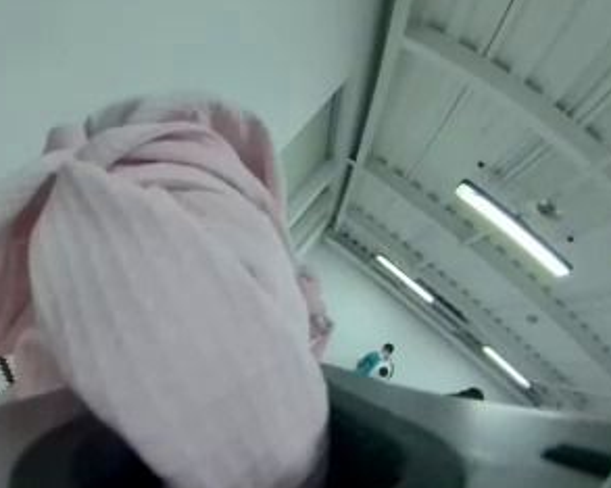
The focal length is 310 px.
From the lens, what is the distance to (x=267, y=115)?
1.435 m

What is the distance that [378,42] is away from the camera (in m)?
2.028

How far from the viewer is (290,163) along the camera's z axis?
2.678 m

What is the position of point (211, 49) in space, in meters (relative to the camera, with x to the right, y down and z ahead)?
(-0.277, -0.617, 0.846)

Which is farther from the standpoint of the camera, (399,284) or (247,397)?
(399,284)

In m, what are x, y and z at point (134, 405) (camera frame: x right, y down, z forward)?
(-0.040, 0.041, 0.066)

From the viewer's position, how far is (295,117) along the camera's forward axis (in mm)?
1702

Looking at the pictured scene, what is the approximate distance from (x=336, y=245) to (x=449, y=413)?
17.115 ft

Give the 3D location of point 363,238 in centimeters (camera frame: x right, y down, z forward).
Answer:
(91.5, -7.6, 499.2)

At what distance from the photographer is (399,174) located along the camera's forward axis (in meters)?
3.453

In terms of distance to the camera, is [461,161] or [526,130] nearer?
[526,130]

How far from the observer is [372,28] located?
1778 mm

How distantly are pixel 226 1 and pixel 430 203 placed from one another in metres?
3.113

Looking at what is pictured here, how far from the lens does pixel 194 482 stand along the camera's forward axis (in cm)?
6.6

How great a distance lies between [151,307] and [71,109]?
79.8cm

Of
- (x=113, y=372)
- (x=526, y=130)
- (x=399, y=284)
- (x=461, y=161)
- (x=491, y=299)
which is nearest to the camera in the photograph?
(x=113, y=372)

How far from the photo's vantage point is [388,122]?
9.297ft

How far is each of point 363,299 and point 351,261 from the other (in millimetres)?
659

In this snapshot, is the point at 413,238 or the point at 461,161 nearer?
the point at 461,161

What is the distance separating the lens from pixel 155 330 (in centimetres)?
7.2

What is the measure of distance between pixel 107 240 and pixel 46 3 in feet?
2.284

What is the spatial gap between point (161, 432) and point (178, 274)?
0.133ft

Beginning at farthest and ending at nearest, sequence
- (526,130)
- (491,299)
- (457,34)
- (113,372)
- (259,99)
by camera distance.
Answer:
(491,299)
(526,130)
(457,34)
(259,99)
(113,372)
